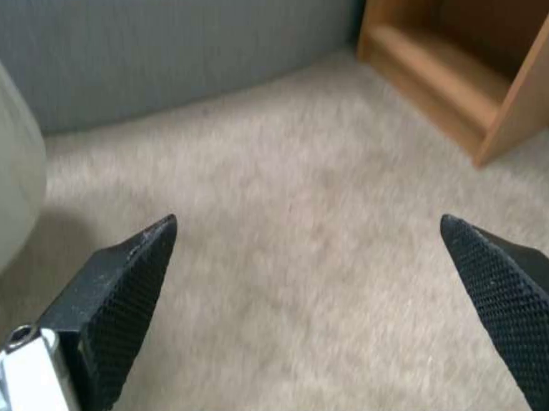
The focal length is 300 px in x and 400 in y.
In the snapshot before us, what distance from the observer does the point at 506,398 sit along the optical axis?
0.370 metres

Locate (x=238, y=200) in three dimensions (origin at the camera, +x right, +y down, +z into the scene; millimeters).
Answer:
(-59, -5, 501)

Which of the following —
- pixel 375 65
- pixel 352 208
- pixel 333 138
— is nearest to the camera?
pixel 352 208

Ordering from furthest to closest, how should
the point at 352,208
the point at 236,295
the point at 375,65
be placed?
the point at 375,65 → the point at 352,208 → the point at 236,295

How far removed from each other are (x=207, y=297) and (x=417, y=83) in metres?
0.619

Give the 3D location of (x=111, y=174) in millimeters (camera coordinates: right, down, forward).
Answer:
(-267, -39, 503)

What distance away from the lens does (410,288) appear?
0.444 m

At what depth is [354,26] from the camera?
2.835ft

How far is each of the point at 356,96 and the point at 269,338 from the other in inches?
20.87

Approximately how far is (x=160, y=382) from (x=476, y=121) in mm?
675

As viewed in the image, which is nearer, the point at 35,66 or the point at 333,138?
the point at 35,66

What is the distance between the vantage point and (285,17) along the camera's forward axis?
26.73 inches

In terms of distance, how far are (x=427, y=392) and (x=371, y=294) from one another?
0.365 ft

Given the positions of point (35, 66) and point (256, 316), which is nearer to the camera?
point (256, 316)

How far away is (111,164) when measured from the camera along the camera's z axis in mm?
516

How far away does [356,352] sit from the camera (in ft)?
1.223

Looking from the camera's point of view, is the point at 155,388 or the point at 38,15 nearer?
the point at 155,388

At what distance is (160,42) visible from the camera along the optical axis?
0.557m

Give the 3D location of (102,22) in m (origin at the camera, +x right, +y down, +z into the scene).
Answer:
(-0.276, -0.221, 0.493)

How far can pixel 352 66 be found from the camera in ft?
2.679

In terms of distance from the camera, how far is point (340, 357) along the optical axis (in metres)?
0.366

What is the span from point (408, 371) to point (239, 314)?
218 mm

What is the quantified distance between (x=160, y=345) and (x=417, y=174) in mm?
512
